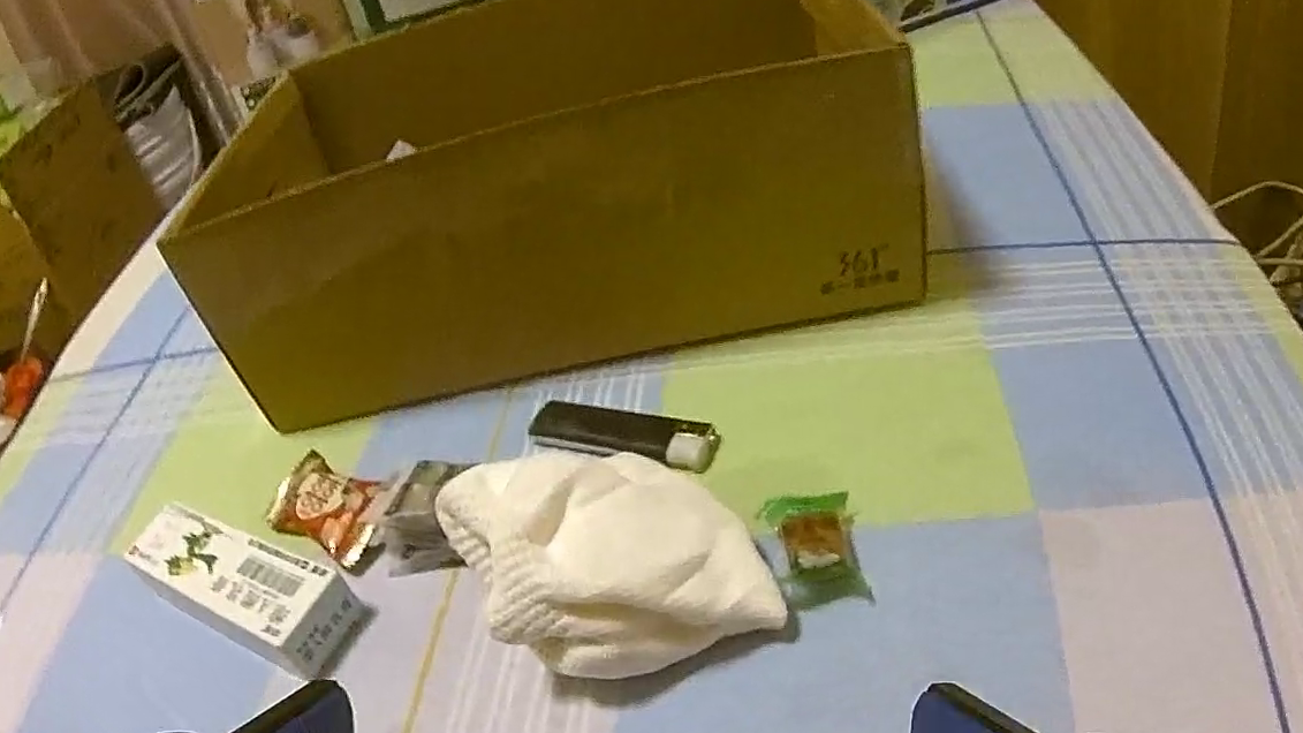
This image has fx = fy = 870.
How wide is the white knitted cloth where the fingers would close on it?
0.086 m.
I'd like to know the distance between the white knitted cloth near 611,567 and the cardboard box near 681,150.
0.170 m.
